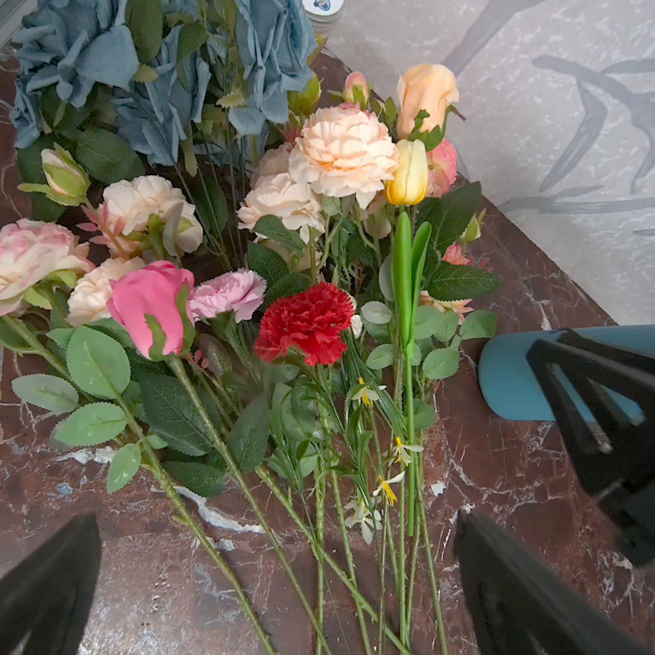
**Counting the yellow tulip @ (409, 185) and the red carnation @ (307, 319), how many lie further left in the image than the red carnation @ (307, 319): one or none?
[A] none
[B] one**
A

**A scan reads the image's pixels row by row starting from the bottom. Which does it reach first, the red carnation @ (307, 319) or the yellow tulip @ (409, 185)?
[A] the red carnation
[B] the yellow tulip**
A

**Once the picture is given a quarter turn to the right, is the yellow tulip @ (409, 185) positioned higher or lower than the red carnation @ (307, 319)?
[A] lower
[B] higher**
A

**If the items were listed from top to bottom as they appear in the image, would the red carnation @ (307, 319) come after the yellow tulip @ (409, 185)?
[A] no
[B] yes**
B

